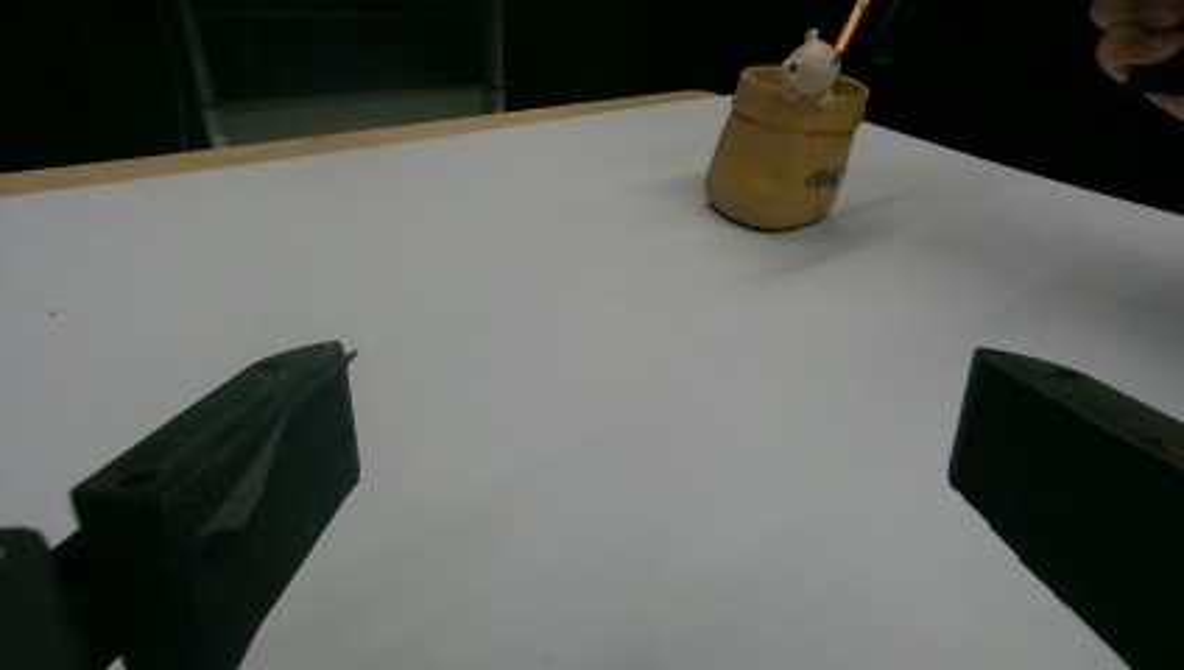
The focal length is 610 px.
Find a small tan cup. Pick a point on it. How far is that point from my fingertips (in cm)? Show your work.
Where the fingertips would meet: pixel (644, 376), depth ≈ 11.4 cm
Small tan cup: pixel (783, 149), depth ≈ 33.2 cm
Ahead = object depth - fingertip depth = 33.2 - 11.4 = 21.8 cm
Right of the fingertips ≈ 9.5 cm
Down from the fingertips ≈ -11.0 cm
Distance = sqrt(ahead^2 + right^2 + down^2) = sqrt(21.8^2 + 9.5^2 + (-11.0)^2) = 26.2 cm
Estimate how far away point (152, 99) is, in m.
1.39
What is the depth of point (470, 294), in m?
0.28
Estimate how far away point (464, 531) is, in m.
0.17
